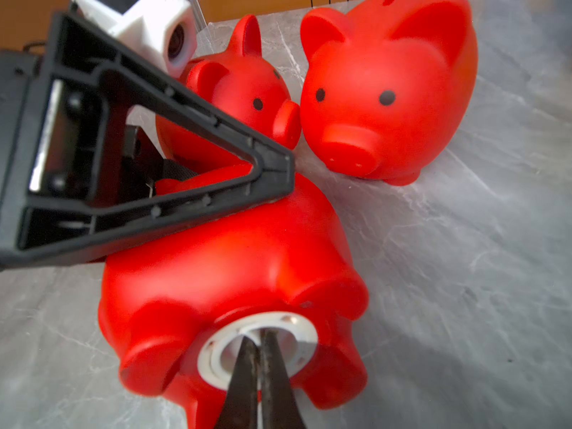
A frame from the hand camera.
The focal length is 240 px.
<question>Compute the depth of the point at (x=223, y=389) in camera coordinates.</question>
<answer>92 millimetres.</answer>
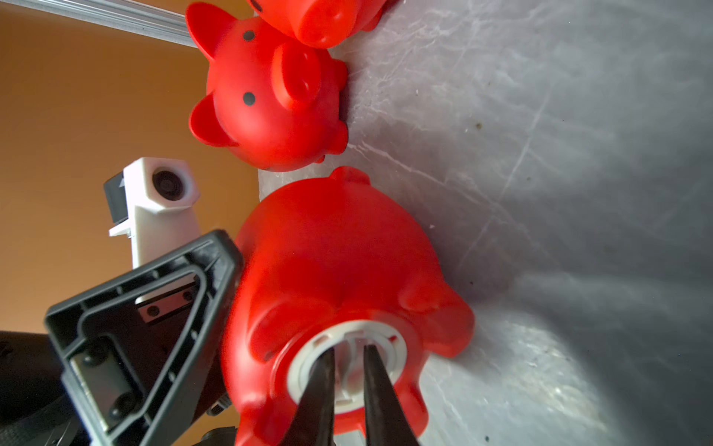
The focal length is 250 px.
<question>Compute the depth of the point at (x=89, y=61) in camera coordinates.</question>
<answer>511 millimetres.</answer>
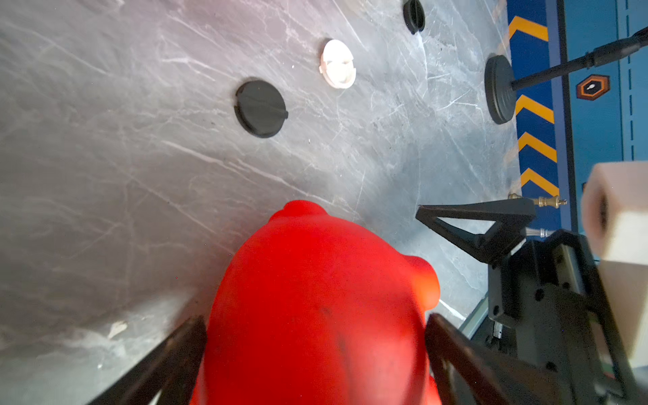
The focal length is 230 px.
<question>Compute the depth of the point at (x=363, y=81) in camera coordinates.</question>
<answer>217 millimetres.</answer>
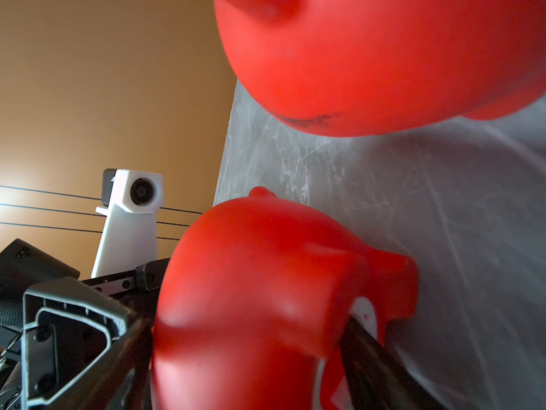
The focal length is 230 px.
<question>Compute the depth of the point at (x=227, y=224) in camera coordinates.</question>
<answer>83 millimetres.</answer>
